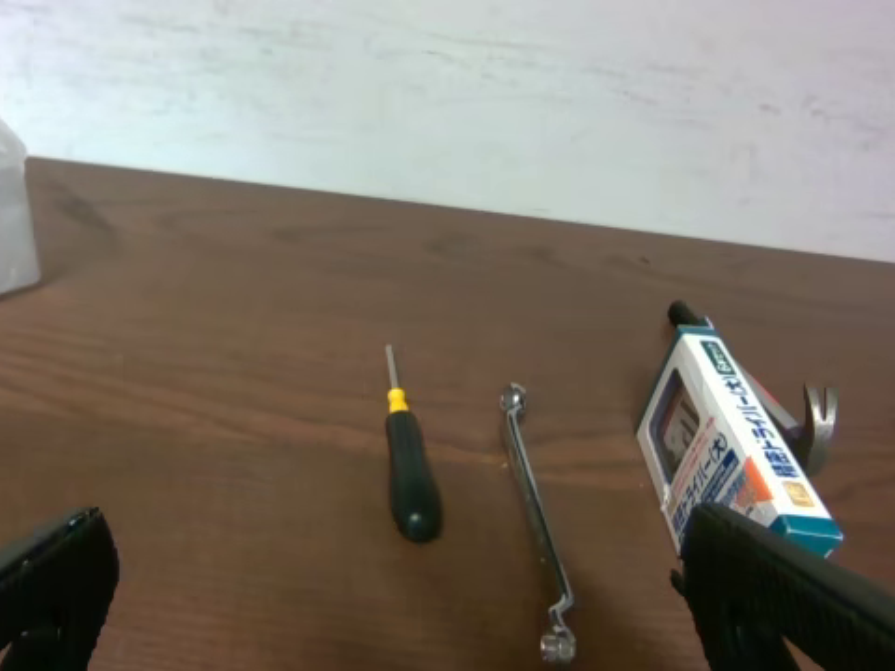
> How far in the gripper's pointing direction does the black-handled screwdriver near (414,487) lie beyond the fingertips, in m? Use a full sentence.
The fingertips would draw even with the black-handled screwdriver near (414,487) after a forward move of 0.164 metres.
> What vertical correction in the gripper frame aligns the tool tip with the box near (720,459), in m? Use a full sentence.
The gripper's vertical error to the box near (720,459), expressed in its own frame, is 0.090 metres down.
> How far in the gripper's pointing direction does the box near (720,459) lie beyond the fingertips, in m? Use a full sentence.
The fingertips would draw even with the box near (720,459) after a forward move of 0.148 metres.
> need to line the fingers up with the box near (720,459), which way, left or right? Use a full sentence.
Measured against the claw, the box near (720,459) lies right.
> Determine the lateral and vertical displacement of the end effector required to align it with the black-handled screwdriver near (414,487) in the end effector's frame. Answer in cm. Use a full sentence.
The alignment correction needed for the black-handled screwdriver near (414,487) in gripper coordinates is 1.3 centimetres right and 11.9 centimetres down.
